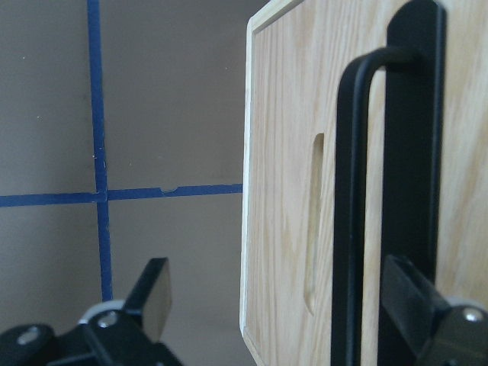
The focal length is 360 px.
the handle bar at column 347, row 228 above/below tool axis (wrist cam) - 2.4 cm up
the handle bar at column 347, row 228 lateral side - right
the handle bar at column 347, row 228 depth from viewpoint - 13.9 cm
